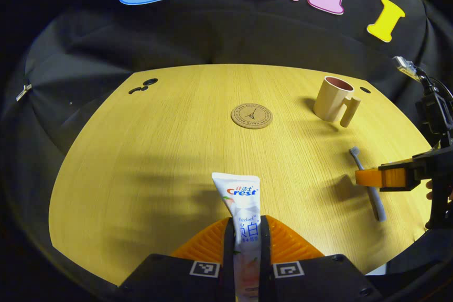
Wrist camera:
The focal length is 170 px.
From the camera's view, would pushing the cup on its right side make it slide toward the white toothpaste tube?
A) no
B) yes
B
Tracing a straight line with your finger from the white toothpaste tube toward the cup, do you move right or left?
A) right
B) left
A
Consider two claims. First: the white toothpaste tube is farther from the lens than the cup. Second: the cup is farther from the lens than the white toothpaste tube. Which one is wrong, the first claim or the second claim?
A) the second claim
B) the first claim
B
